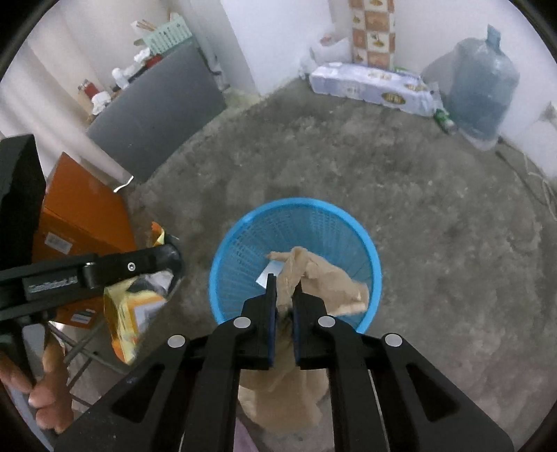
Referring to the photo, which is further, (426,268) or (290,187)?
(290,187)

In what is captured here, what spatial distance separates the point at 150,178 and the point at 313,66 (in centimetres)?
99.7

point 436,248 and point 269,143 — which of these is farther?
point 269,143

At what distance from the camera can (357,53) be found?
2.327 ft

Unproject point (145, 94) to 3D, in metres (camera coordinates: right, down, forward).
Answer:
(-0.537, -0.515, 0.575)

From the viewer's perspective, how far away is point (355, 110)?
2.444 feet

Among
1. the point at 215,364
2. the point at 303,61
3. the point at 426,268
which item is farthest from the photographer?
the point at 303,61

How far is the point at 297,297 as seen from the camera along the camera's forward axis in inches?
3.80

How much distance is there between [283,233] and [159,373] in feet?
1.147

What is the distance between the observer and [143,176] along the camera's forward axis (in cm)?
79.4

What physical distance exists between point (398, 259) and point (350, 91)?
2.331 ft

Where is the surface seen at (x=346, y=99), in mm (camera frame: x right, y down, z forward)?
(270, -560, 787)

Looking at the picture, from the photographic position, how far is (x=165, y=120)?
28.14 inches

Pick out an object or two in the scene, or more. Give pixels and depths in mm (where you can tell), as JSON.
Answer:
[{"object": "blue mesh basket", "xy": [222, 250]}, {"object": "long white package", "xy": [372, 87], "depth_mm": 675}, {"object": "orange cabinet", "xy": [80, 208]}, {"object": "water jug", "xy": [480, 90]}, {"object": "grey cabinet", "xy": [156, 111], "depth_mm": 661}]

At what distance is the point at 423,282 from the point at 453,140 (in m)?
0.597

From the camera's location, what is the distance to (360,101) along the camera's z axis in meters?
0.766

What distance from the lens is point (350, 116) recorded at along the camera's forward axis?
2.392 ft

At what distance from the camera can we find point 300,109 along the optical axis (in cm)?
80.3
